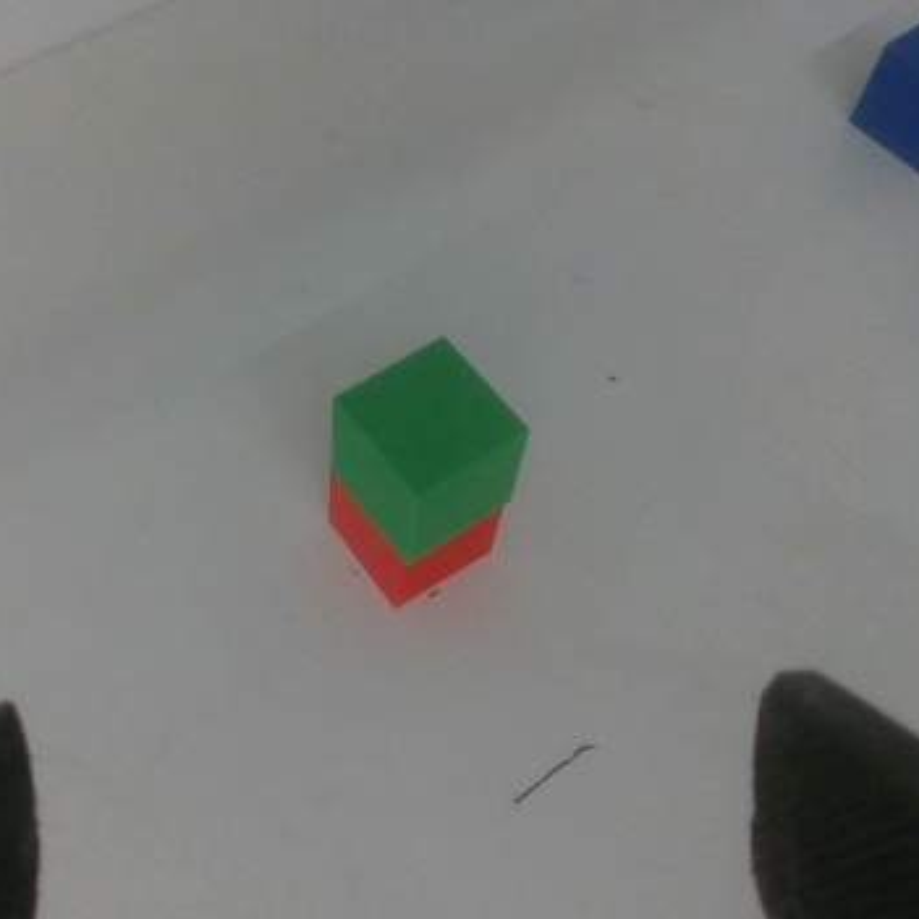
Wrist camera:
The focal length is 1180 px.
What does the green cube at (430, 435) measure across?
2.6 inches
